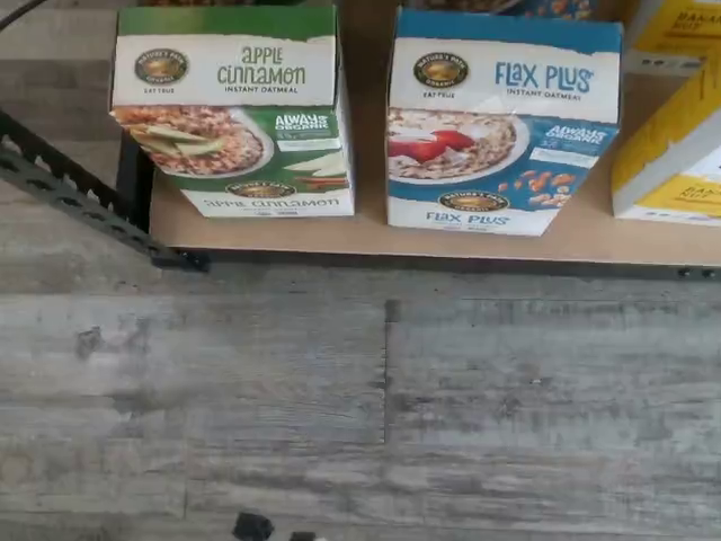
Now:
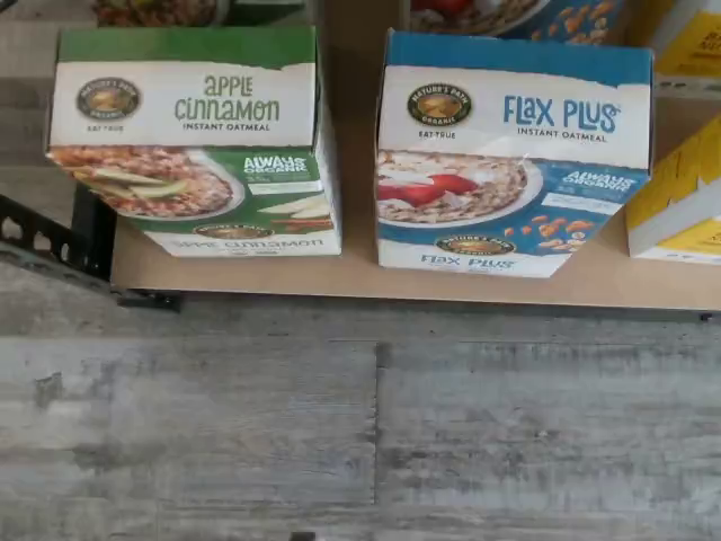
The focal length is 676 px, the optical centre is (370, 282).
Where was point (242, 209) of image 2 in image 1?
[270, 166]
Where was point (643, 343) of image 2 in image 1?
[629, 299]
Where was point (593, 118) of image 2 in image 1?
[570, 81]
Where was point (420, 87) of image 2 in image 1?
[425, 55]
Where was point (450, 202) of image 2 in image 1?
[450, 158]
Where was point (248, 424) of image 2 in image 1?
[270, 372]
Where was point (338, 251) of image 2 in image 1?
[352, 212]
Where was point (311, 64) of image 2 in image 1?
[332, 37]
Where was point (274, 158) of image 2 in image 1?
[301, 116]
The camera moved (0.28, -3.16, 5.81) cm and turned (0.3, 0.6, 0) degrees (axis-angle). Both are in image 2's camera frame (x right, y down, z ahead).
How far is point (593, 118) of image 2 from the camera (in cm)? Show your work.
Match in image 1: (570, 81)
Lens distortion: small
With the camera's turn undone = (570, 81) rotated by (-0.3, -0.6, 0) degrees = (562, 85)
Shift in y = 85 - 118 = -33 px
Pixels from centre = 85 - 282 = -197 px
Depth = (focal length · move down - pixels from centre · move ahead) / shift = (676 · (-3.16) - (-197) · 5.81) / (-33) = (-2136.16 - (-1144.57)) / (-33) = -991.59 / (-33) = 30.0 cm
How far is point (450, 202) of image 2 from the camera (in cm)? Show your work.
Match in image 1: (450, 158)
Lens distortion: small
With the camera's turn undone = (450, 158) rotated by (-0.3, -0.6, 0) degrees = (443, 162)
Shift in y = 162 - 202 = -40 px
Pixels from centre = 162 - 282 = -120 px
Depth = (focal length · move down - pixels from centre · move ahead) / shift = (676 · (-3.16) - (-120) · 5.81) / (-40) = (-2136.16 - (-697.2)) / (-40) = -1438.96 / (-40) = 36.0 cm
